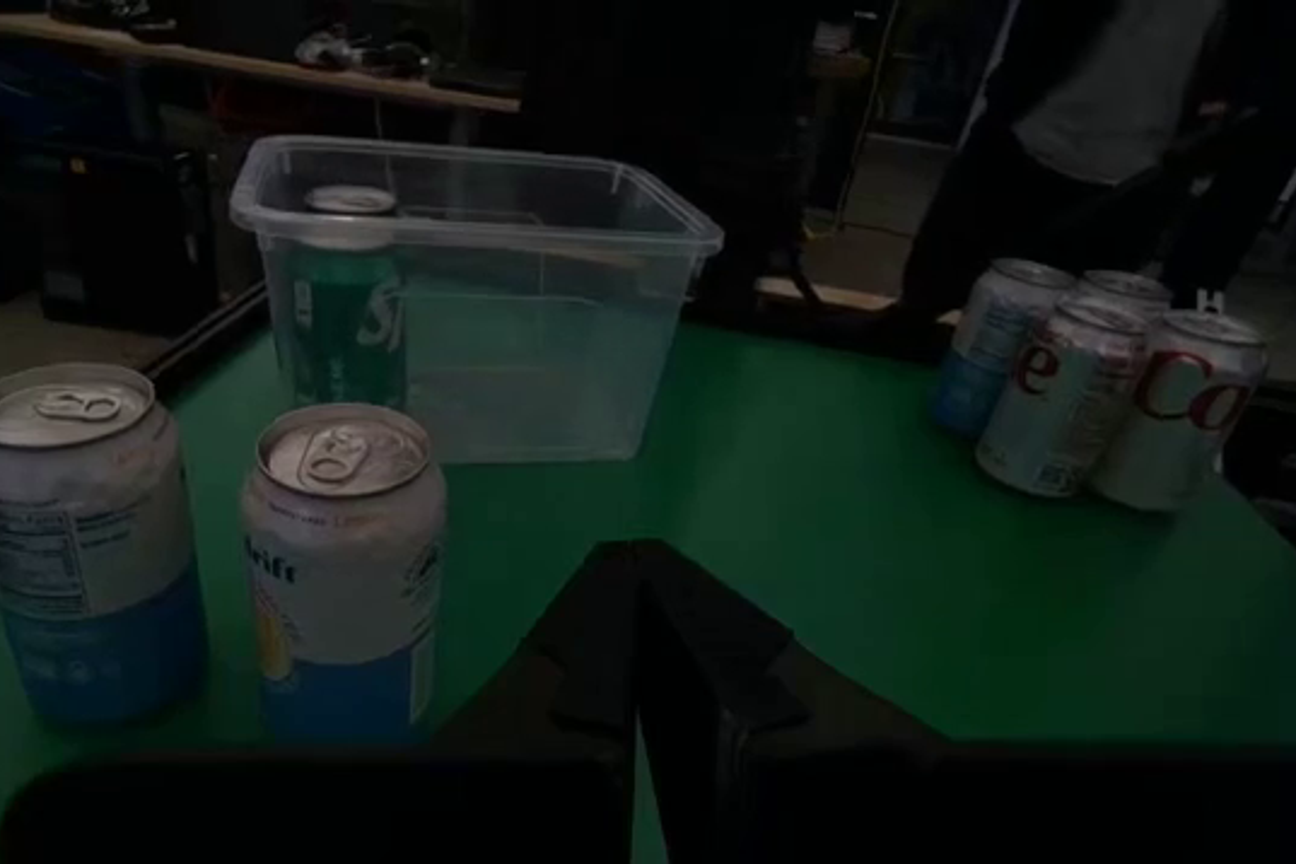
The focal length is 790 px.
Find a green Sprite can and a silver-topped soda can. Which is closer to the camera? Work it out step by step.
Green Sprite can: at (343, 334), depth ≈ 40.1 cm
Silver-topped soda can: at (1014, 298), depth ≈ 52.6 cm
Comparison: 40.1 < 52.6
Closer to the camera: green Sprite can
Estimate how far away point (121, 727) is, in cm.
29.1
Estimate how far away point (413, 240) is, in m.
0.387
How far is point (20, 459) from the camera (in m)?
0.236
